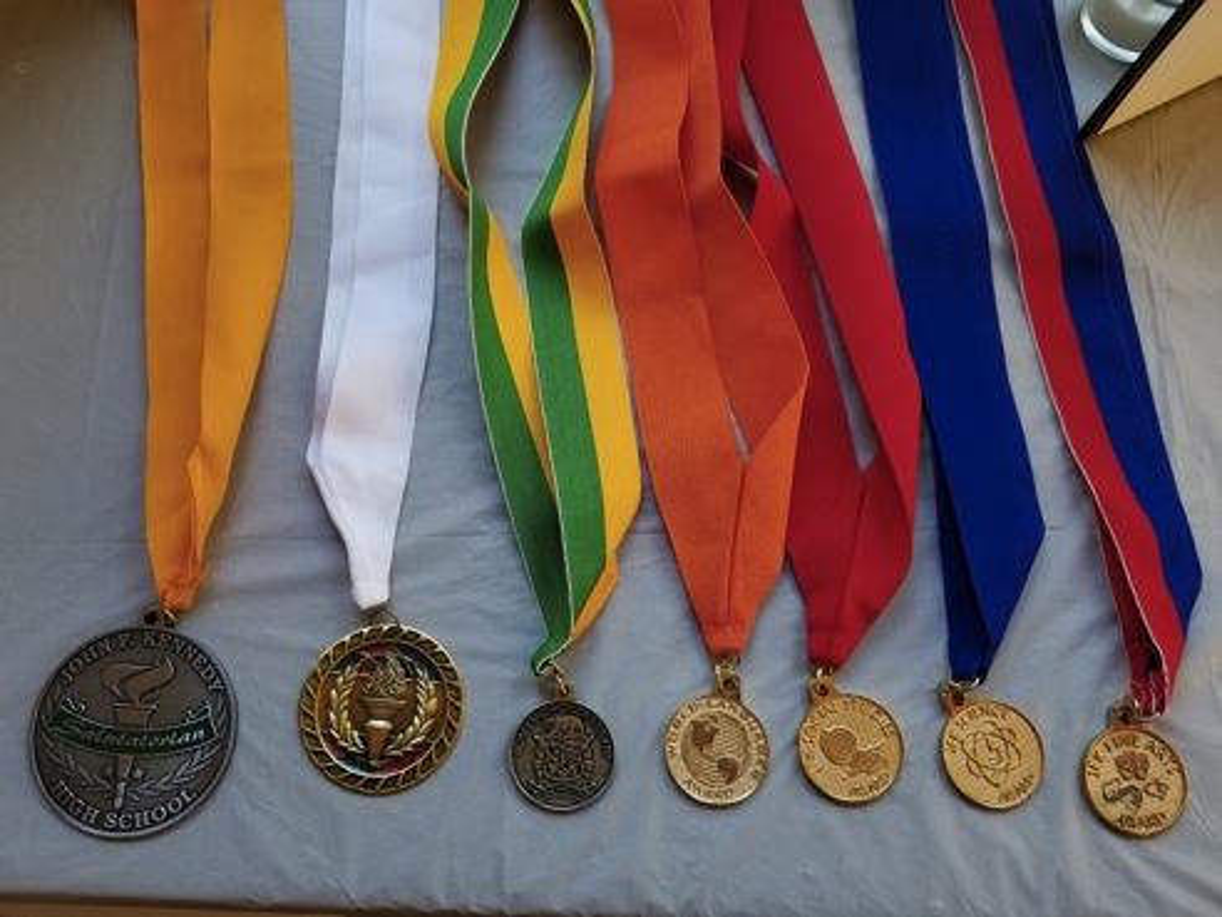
Is the gold medal at (x=381, y=709) more than 0.03m in width? (Y/N)
Answer: Y
Before I pick it up, is the metal medal rim at (x=202, y=791) wider than 0.048m? (Y/N)
Answer: Y
how far the metal medal rim at (x=202, y=791) from the round medal at (x=132, y=731)
Tell me briefly.
Answer: Close to 0.028m.
